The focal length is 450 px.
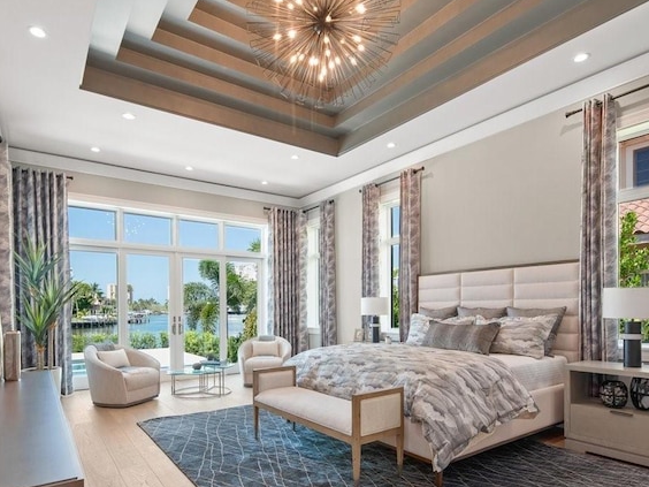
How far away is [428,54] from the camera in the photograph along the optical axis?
4.40 meters

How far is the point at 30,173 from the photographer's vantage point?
18.7ft

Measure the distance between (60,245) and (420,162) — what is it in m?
4.84

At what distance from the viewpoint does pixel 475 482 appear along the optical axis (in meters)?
2.94

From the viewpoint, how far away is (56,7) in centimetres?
300

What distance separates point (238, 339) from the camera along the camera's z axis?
7680 mm

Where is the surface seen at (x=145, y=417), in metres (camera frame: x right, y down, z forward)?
(-1.87, 1.82, 4.65)

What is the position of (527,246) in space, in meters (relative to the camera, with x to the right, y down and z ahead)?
(2.10, 0.04, 4.61)

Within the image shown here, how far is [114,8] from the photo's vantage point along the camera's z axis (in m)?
3.48

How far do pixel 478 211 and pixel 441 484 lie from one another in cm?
315

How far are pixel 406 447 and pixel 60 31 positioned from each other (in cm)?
388

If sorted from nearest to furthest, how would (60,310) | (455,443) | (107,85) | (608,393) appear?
1. (455,443)
2. (608,393)
3. (107,85)
4. (60,310)

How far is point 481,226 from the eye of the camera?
510 cm

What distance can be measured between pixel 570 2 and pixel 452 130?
6.18 feet

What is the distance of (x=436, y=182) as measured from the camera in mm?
5657

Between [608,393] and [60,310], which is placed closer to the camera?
[608,393]

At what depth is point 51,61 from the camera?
12.0 feet

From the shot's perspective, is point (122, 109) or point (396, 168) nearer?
point (122, 109)

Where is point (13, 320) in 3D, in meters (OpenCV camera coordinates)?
(-3.47, 0.86, 4.97)

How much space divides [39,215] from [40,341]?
1656 mm

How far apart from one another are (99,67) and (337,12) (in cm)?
271

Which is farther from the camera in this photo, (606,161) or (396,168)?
(396,168)

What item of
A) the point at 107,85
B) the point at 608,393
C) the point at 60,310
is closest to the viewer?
the point at 608,393
